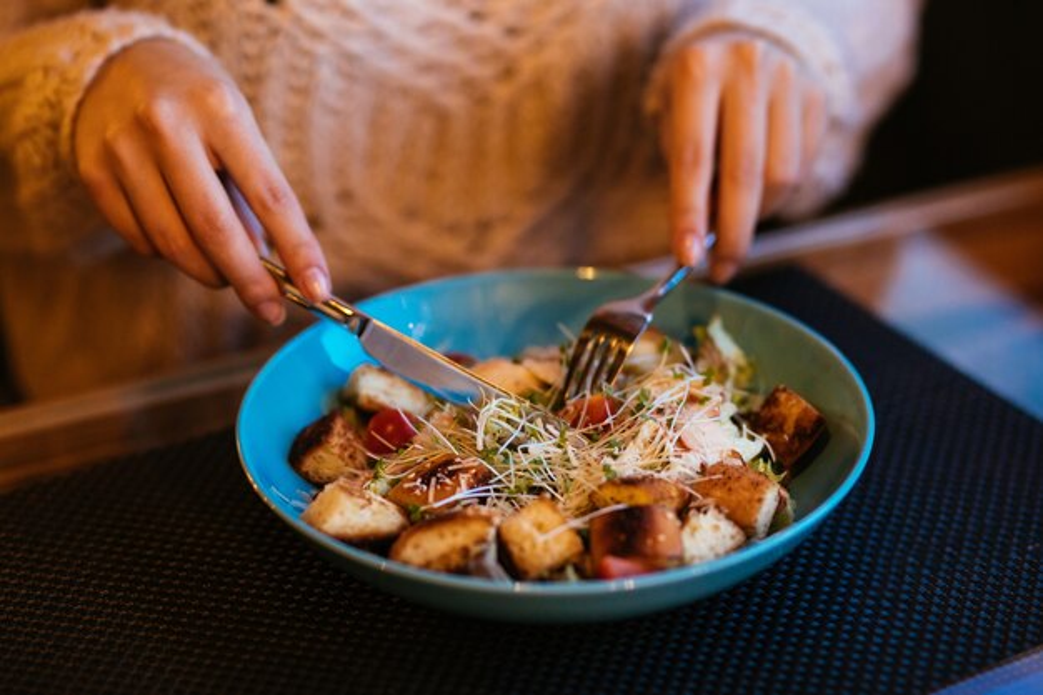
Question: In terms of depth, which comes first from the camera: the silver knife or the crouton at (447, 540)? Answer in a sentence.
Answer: Between the silver knife and the crouton at (447, 540), the lens is nearest to the crouton.

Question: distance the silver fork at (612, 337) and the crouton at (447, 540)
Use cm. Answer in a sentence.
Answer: The distance of the silver fork at (612, 337) from the crouton at (447, 540) is about 13.6 centimetres.

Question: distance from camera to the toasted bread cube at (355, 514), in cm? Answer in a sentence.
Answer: Seen from the camera, the toasted bread cube at (355, 514) lies at a depth of 48.5 centimetres.

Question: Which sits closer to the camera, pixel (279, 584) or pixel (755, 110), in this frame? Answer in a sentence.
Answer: Of pixel (279, 584) and pixel (755, 110), the lower depth value goes to pixel (279, 584).

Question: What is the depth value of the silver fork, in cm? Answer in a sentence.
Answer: The image puts the silver fork at a depth of 57.8 centimetres.

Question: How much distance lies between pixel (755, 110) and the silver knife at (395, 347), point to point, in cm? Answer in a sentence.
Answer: As the crow flies, pixel (755, 110) to the silver knife at (395, 347) is 18.6 centimetres.

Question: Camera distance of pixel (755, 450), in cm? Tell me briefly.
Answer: The distance from the camera to pixel (755, 450) is 53.6 centimetres.

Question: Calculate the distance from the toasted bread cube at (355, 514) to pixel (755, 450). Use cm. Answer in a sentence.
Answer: The distance from the toasted bread cube at (355, 514) to pixel (755, 450) is 14.7 centimetres.

